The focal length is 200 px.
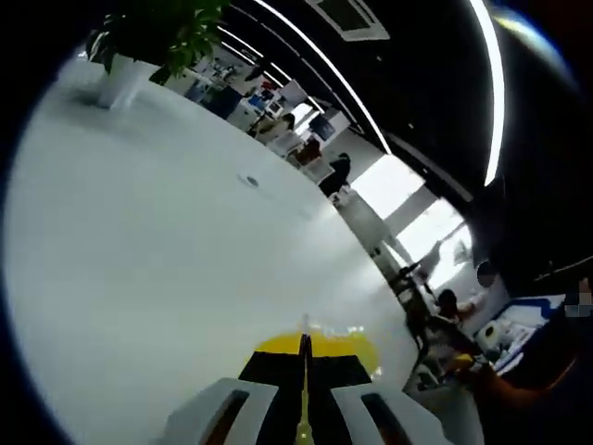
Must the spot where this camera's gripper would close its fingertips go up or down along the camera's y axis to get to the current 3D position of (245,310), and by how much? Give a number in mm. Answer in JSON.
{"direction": "down", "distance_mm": 27}

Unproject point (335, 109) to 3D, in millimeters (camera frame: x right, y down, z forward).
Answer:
(948, -4343, 5309)

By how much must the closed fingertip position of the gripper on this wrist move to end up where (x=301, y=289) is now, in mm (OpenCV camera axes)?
(-6, 29, 201)

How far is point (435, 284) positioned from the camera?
3.671 meters

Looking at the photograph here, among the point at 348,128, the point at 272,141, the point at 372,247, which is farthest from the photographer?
the point at 348,128

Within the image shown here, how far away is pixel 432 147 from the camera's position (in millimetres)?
3176

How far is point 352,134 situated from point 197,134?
6.837 meters

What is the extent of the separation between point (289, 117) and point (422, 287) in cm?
271.1

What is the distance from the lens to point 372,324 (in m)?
0.436

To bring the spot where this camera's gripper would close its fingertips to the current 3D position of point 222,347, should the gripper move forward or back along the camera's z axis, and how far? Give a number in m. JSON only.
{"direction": "forward", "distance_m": 0.031}

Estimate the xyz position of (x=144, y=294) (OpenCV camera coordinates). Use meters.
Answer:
(-0.145, 0.046, 0.125)

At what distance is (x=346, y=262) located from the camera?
0.609m

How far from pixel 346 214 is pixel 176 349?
164.9 centimetres

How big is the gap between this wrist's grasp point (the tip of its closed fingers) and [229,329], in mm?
100

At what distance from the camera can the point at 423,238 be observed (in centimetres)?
426.0

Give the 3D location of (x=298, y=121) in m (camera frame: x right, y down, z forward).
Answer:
(-0.281, -4.184, 5.882)

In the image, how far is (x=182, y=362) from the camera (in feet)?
0.374

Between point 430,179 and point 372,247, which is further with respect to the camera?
point 430,179

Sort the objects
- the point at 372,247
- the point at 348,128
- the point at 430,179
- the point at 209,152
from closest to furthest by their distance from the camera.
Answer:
the point at 209,152, the point at 372,247, the point at 430,179, the point at 348,128

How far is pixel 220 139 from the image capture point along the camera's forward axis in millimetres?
535

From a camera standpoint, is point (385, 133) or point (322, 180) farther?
point (385, 133)

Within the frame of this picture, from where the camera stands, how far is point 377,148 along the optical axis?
17.823 ft

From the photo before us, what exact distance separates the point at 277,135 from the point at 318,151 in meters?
0.919

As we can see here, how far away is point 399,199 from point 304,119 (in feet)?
13.676

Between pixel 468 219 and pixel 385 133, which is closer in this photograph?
pixel 468 219

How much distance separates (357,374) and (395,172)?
5.926 metres

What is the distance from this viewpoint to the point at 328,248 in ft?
1.858
